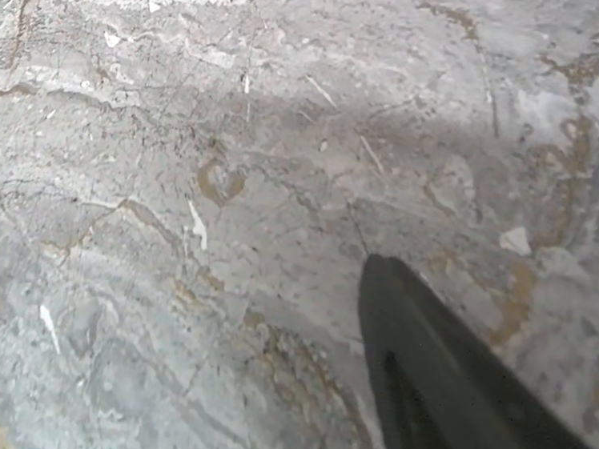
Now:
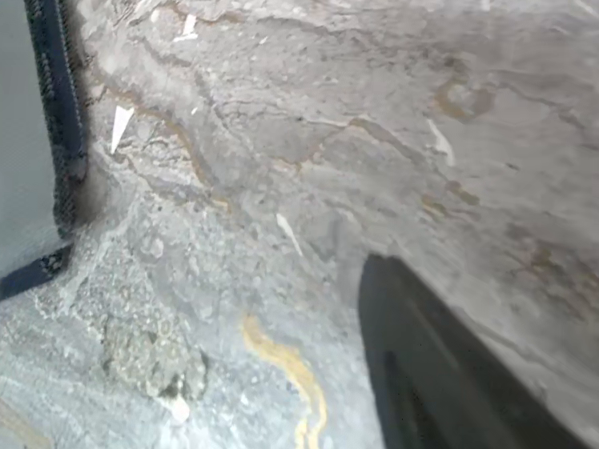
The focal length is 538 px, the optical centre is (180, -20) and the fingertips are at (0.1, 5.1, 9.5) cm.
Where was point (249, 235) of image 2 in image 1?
[10, 331]
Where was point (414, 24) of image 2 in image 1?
[186, 103]
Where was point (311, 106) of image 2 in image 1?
[87, 186]
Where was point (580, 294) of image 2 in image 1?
[300, 380]
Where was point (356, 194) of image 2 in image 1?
[118, 281]
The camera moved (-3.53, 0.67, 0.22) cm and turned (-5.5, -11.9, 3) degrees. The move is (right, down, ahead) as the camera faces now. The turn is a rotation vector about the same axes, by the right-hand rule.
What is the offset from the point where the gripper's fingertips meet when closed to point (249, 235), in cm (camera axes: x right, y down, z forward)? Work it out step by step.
Same point in image 1: (10, 331)
Lens distortion: small
With the camera's turn undone = (10, 331) rotated by (5.5, 11.9, -3) degrees = (148, 255)
Parallax in x = 148 - 249 = -101 px
Pixels from centre = 148 - 180 = -32 px
Depth = (focal length * move right - pixels from centre * move ahead) / parallax = (538 * (-3.53) - (-32) * 0.22) / (-101) = (-1899.14 - (-7.04)) / (-101) = -1892.1 / (-101) = 18.7 cm
Right of the camera: about 2.4 cm
Down from the camera: about 8.3 cm
Offset = (right, down, depth) - fingertips = (2.4, 8.3, 18.7) - (0.1, 5.1, 9.5) = (2.3, 3.2, 9.2) cm
If I closed now, would that point be between the fingertips? no
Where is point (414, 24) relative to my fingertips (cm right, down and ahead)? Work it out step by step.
Same point in image 1: (186, 103)
Lens distortion: small
With the camera's turn undone = (186, 103) rotated by (5.5, 11.9, -3) degrees = (304, 48)
Parallax in x = 304 - 414 = -110 px
Pixels from centre = 304 - 180 = 124 px
Depth = (focal length * move right - pixels from centre * move ahead) / parallax = (538 * (-3.53) - 124 * 0.22) / (-110) = (-1899.14 - 27.28) / (-110) = -1926.42 / (-110) = 17.5 cm
Right of the camera = (x - centre x) * depth / focal length = (414 - 180) * 17.5 / 538 = 7.6 cm
Down from the camera = (y - centre y) * depth / focal length = (24 - (-20)) * 17.5 / 538 = 1.4 cm
Offset = (right, down, depth) - fingertips = (7.6, 1.4, 17.5) - (0.1, 5.1, 9.5) = (7.5, -3.7, 8.0) cm
If I closed now, would that point be between the fingertips? no
